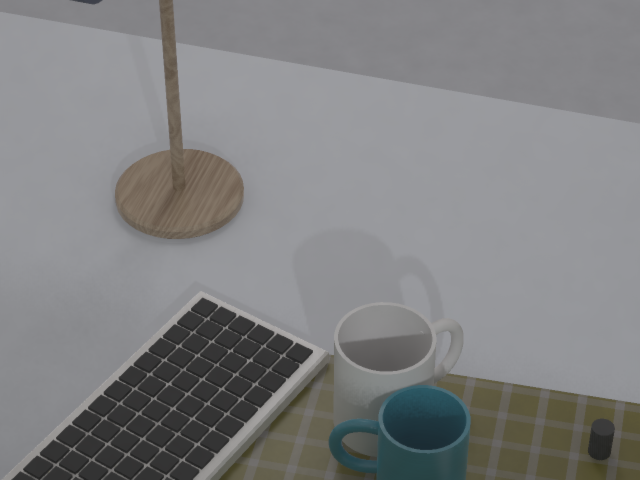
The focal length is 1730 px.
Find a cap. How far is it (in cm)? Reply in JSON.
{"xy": [601, 439], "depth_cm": 131.6}
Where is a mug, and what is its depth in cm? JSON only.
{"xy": [385, 350], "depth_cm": 136.1}
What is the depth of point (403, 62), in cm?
329.1
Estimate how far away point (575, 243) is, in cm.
151.9
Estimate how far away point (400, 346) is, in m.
1.354
